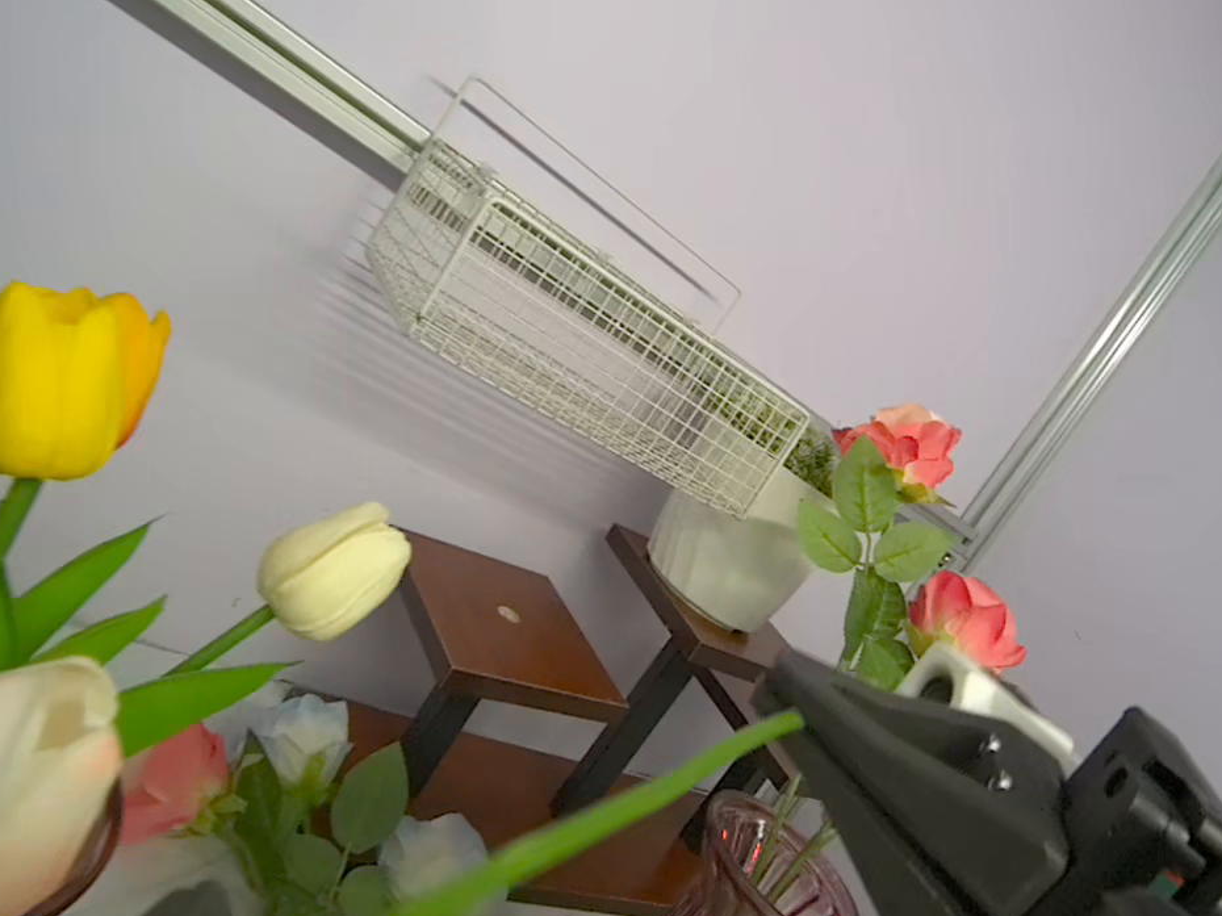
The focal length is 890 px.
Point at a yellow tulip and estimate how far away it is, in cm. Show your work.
Position in the image: (67, 355)
Edges: (34, 477), (82, 290)
Apparent size = √((82 - 34)² + (477 - 290)²) = 193 px
Actual size ≈ 4.4 cm
Depth = focal length × actual size / apparent size = 890 × 4.4 / 193 = 20.3 cm
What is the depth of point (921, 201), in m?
0.770
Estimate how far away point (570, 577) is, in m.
0.765
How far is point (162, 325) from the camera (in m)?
0.269
